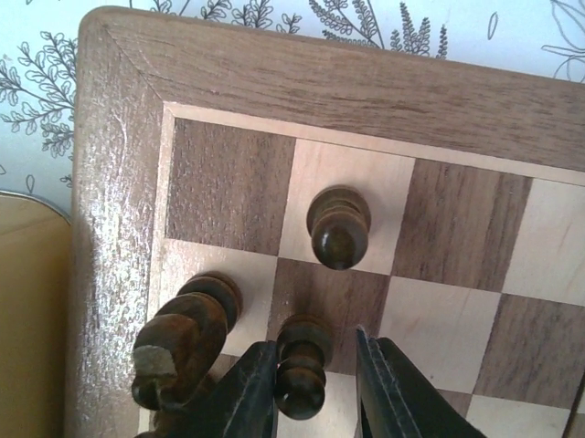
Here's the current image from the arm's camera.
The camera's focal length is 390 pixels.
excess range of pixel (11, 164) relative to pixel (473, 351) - 1 in
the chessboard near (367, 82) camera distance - 4 in
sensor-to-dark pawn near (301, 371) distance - 3 in
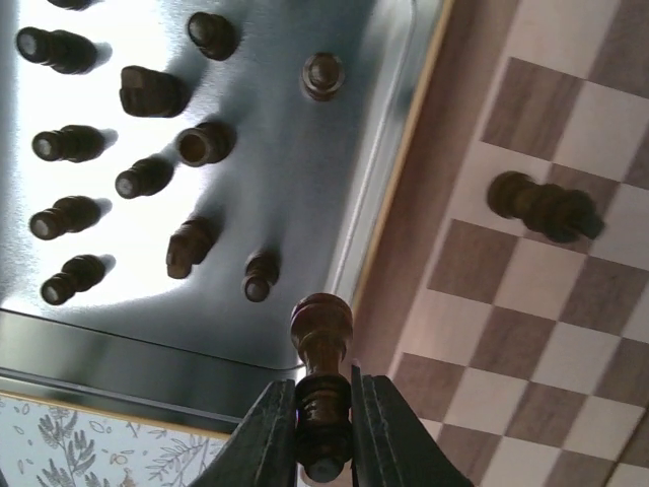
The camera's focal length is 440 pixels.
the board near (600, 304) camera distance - 7 in
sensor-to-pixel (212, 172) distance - 7 in
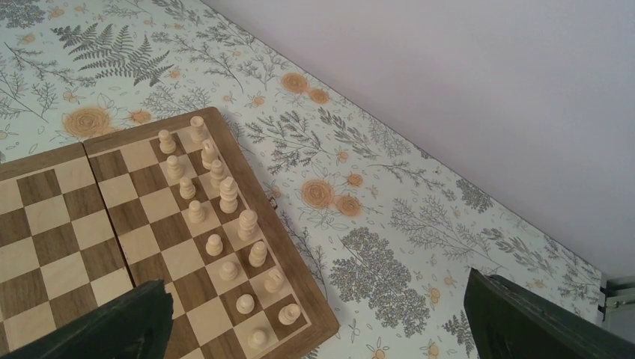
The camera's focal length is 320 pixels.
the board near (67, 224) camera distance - 11 in
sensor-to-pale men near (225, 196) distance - 12 in
